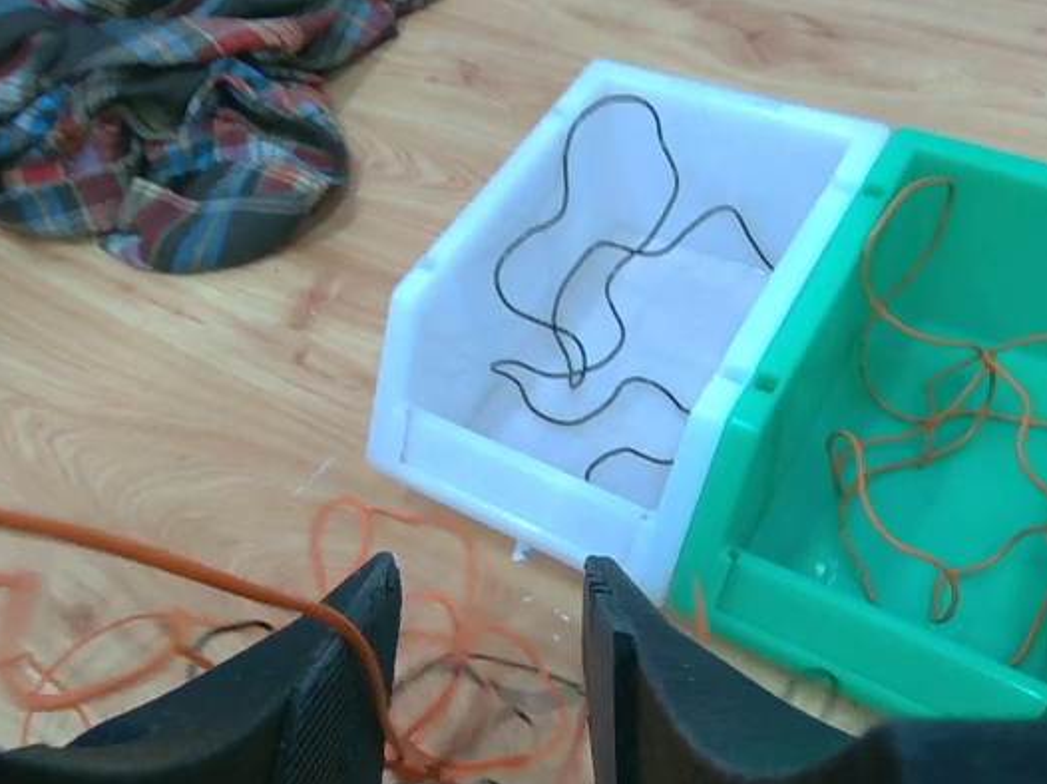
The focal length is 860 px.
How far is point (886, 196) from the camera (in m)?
0.280
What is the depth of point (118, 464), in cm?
36.8
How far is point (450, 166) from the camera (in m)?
0.443
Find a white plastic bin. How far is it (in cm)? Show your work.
Location: (773, 156)
Endpoints: (489, 525), (704, 85)
Apparent size = sqrt((704 - 489)^2 + (525 - 85)^2) = 490 px
Real size ≈ 18.4 cm
Depth = focal length * real size / apparent size = 860 * 18.4 / 490 = 32.3 cm
